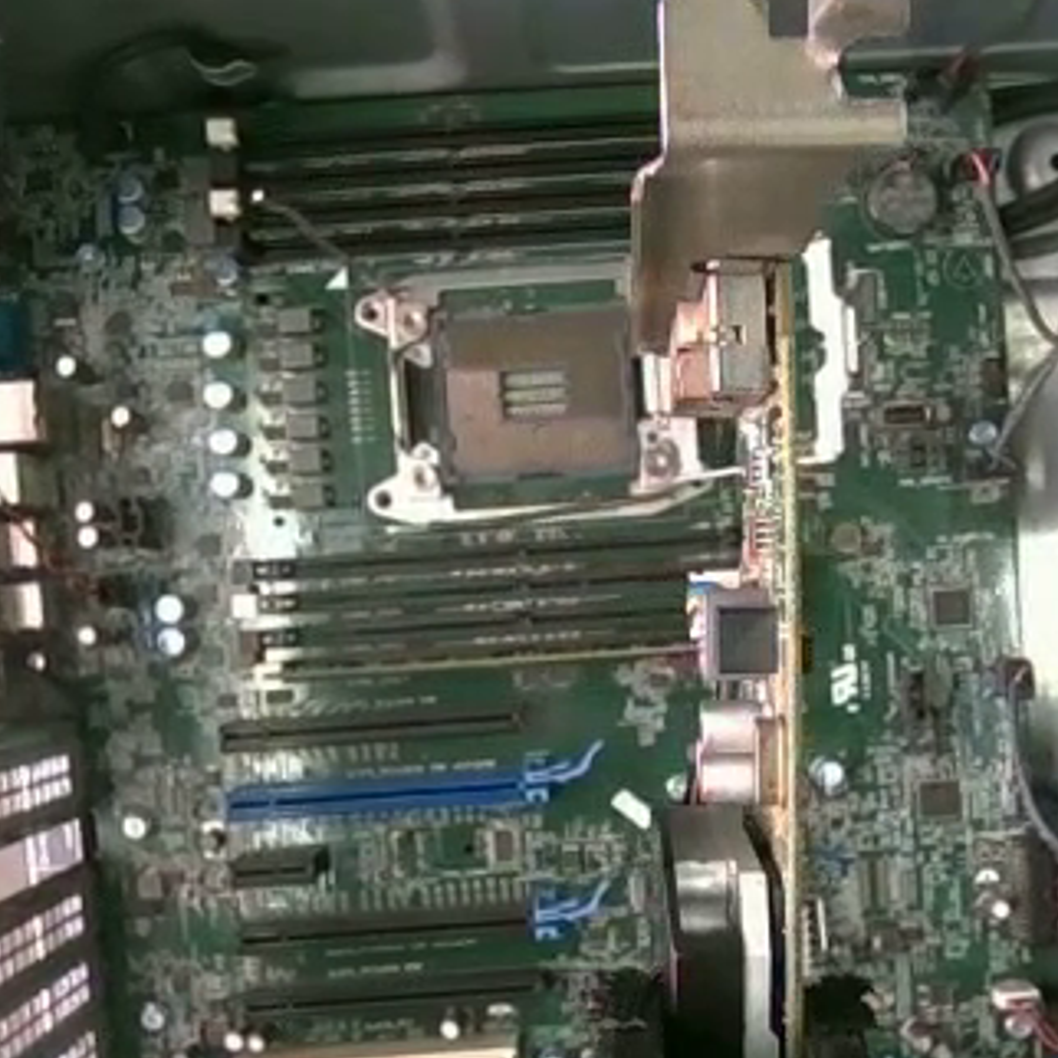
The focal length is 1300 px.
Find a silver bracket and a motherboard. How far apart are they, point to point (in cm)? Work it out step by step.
Silver bracket: at (763, 119), depth ≈ 12.8 cm
Motherboard: at (425, 606), depth ≈ 38.7 cm
Offset in the image plane ≈ 9.1 cm
Depth offset = 38.7 − 12.8 = 25.9 cm
Straight-line distance = √(offset in the image plane² + depth offset²) = √(9.1² + 25.9²) = 27.5 cm
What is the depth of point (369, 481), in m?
0.386
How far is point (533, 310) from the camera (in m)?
0.385
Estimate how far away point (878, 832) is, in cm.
39.5
